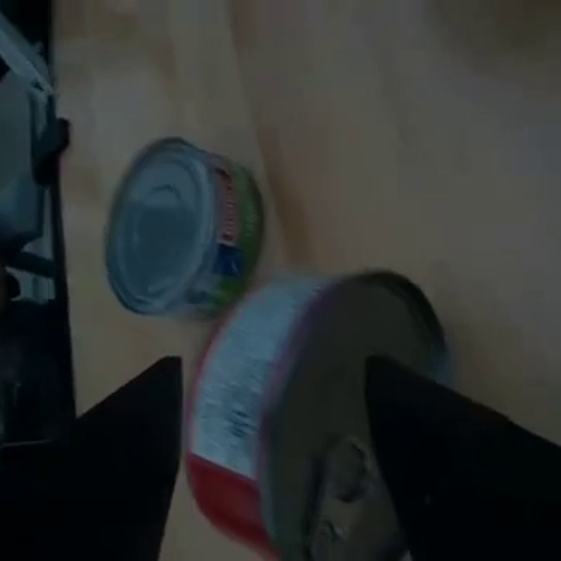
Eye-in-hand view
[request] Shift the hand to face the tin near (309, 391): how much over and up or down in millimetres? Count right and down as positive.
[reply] [8, 7]
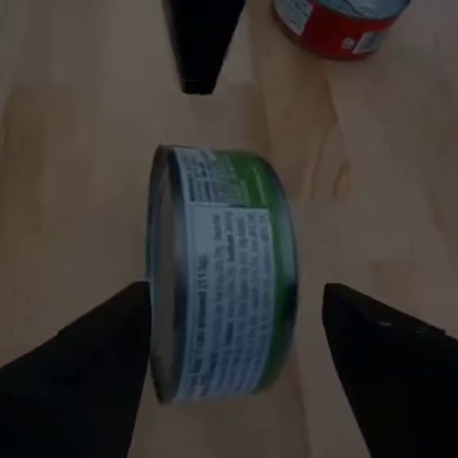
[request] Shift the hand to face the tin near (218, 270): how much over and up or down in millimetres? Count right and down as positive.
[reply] [-7, -11]
